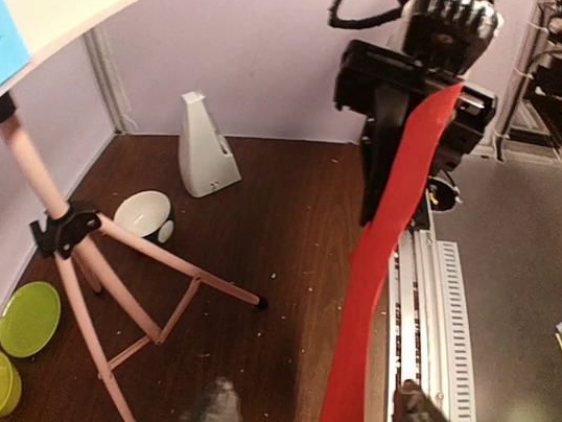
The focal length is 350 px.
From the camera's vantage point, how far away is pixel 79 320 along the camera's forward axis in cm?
29.0

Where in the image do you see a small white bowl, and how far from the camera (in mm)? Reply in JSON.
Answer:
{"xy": [143, 215], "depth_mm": 615}

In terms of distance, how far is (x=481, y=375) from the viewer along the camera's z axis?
41.0 centimetres

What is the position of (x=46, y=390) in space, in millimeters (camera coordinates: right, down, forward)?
(-384, 282, 432)

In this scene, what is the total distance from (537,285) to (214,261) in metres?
0.572

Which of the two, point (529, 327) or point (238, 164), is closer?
point (529, 327)

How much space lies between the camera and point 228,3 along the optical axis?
25.75 inches

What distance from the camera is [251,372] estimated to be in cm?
45.6

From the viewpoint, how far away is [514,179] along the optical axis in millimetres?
676

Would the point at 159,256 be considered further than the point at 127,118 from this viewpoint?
No

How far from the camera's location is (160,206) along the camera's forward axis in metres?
0.605

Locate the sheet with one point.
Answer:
(381, 267)

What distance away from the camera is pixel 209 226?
0.644m

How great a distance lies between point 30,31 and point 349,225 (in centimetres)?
55.9

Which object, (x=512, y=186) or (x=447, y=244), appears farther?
(x=512, y=186)

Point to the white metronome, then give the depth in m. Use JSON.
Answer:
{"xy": [206, 147], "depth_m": 0.639}

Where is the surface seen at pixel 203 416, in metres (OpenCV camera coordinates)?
(-0.019, 0.047, 0.071)

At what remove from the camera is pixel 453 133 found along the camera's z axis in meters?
0.200

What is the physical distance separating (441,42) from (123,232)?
30.4cm

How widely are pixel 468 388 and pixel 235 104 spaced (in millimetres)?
775
